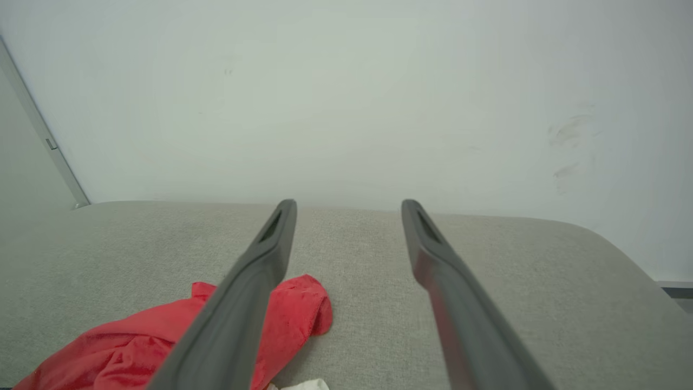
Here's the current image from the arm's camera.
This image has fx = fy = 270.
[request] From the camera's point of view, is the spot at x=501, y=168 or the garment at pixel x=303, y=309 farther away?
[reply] My answer is the spot at x=501, y=168.
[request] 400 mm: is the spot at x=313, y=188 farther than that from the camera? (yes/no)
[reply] yes
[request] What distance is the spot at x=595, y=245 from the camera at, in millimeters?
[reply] Roughly 403 mm from the viewpoint.
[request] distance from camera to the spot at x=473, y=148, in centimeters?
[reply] Roughly 58.7 cm from the viewpoint.
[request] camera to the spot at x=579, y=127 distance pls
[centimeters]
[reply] The camera is 53.2 cm from the spot at x=579, y=127.
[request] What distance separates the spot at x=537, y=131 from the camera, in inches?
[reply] Roughly 21.6 in from the viewpoint.
